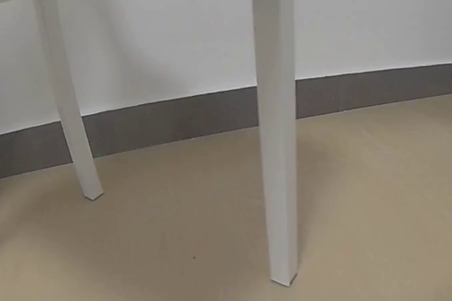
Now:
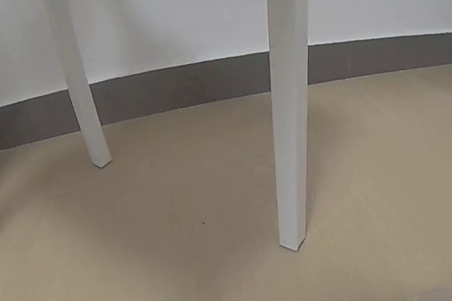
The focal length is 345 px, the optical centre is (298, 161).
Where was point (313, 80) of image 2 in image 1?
[303, 113]
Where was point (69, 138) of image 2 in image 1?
[60, 170]
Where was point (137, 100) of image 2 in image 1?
[129, 133]
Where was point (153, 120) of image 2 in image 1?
[145, 153]
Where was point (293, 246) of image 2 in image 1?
[285, 281]
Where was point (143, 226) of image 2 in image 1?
[132, 260]
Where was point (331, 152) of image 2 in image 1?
[324, 185]
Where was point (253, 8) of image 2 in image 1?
[245, 42]
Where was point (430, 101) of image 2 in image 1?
[423, 132]
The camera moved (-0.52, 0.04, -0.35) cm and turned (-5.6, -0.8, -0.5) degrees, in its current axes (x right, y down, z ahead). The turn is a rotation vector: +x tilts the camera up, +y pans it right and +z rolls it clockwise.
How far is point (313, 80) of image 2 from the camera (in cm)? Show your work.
In image 1: (303, 113)
Lens distortion: small
With the camera's turn undone = (303, 113) rotated by (5.6, 0.8, 0.5) degrees = (309, 78)
Parallax in x = 309 - 313 = -4 px, too small to triangulate
Estimated depth ≈ 78.2 cm
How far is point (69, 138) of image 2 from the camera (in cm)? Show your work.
In image 1: (60, 170)
Lens distortion: too large to triangulate
Estimated depth ≈ 61.8 cm
